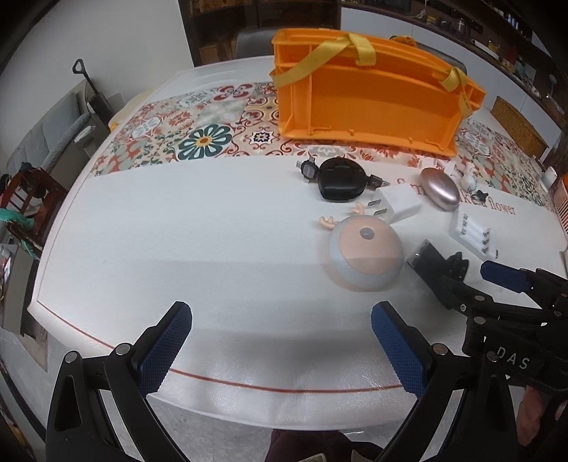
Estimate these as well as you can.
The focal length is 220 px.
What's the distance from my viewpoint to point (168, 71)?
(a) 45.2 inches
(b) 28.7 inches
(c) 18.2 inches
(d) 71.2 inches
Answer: a
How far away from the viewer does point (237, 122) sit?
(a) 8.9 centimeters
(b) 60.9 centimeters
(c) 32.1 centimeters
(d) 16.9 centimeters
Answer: c
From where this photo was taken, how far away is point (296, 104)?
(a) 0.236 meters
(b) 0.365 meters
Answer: a
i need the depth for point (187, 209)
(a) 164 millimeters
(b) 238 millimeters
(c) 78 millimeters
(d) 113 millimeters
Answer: b
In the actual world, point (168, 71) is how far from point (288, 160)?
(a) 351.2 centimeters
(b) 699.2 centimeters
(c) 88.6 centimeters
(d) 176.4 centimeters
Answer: d
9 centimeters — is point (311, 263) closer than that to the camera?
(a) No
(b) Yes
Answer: a
